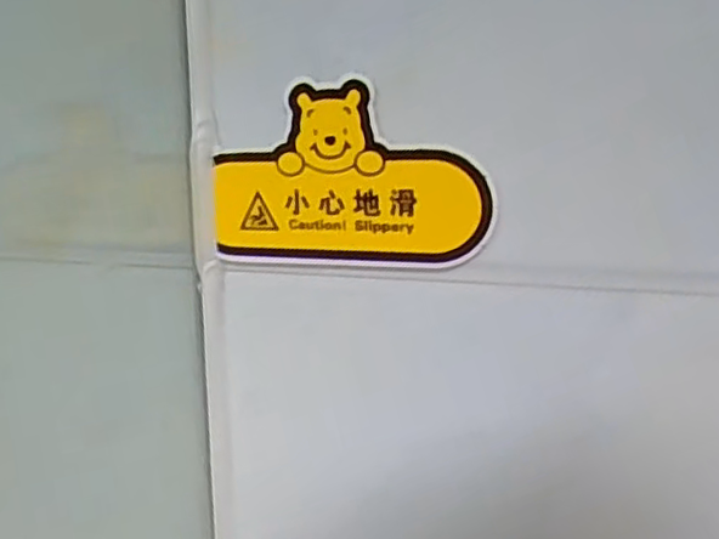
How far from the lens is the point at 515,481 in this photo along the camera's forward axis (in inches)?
11.87

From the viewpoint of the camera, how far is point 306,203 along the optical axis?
29.7 cm

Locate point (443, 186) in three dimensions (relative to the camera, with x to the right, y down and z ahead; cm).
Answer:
(2.8, -2.8, 27.8)

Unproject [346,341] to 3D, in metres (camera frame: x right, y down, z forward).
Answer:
(-0.005, 0.028, 0.315)

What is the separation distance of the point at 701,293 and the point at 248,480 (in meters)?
0.18

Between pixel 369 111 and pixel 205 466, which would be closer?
pixel 369 111

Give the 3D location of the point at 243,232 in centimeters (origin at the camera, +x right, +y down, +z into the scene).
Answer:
(-4.3, -1.4, 30.7)

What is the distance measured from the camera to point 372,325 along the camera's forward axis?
0.31 metres

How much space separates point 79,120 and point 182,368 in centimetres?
10.8

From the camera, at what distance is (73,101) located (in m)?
0.33

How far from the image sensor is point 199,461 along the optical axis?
325mm

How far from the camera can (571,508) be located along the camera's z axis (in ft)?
0.97

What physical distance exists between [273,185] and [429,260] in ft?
0.21

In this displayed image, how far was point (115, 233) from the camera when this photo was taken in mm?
327

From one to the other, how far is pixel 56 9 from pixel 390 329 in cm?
18.8

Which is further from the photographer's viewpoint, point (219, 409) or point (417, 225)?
point (219, 409)

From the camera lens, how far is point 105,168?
0.32 meters

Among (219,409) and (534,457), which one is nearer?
(534,457)

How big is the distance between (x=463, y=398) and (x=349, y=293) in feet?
0.19

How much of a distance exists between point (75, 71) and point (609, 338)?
9.03 inches

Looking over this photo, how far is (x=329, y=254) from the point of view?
298mm
